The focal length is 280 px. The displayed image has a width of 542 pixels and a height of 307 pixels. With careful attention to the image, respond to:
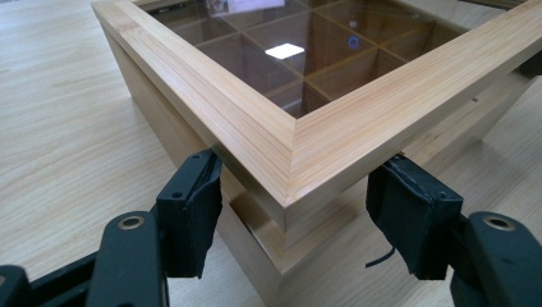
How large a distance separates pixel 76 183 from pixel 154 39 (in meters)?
0.13

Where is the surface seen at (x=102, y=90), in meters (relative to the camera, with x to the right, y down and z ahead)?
(-0.165, -0.062, 0.270)

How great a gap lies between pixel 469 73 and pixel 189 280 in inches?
6.65

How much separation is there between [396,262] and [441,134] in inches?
3.45

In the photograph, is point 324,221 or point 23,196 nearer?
point 324,221

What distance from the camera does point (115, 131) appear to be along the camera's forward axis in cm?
23.6

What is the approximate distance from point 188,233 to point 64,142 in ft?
0.71

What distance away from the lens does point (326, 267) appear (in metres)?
0.16

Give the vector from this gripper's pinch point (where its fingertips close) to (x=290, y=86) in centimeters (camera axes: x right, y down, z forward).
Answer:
(0.2, -4.8, 5.2)

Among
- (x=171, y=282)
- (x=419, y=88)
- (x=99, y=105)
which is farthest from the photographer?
(x=99, y=105)

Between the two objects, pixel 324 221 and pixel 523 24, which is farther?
pixel 523 24

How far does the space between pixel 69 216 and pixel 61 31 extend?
0.28 meters

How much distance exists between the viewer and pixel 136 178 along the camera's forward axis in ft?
0.68

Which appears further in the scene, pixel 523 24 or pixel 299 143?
pixel 523 24

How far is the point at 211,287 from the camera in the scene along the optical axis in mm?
161

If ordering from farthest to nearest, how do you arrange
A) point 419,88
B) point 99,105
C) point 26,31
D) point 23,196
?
point 26,31
point 99,105
point 23,196
point 419,88

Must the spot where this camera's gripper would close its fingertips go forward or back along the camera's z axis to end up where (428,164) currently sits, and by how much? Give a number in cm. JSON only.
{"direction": "forward", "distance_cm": 1.9}

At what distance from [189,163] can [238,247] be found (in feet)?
0.21

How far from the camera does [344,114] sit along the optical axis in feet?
0.27

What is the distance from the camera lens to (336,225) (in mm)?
94

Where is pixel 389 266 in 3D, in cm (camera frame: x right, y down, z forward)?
(7.3, 7.0, 17.0)

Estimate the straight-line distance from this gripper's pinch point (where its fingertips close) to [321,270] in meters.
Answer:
0.07

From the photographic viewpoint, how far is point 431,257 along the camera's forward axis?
7.0 centimetres

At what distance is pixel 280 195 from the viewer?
63 millimetres

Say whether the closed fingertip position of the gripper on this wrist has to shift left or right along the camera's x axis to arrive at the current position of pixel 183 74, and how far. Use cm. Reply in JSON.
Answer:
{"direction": "left", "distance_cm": 4.1}

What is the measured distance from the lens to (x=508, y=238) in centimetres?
5.6

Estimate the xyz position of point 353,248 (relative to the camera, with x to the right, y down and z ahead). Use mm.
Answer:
(52, 61, 176)
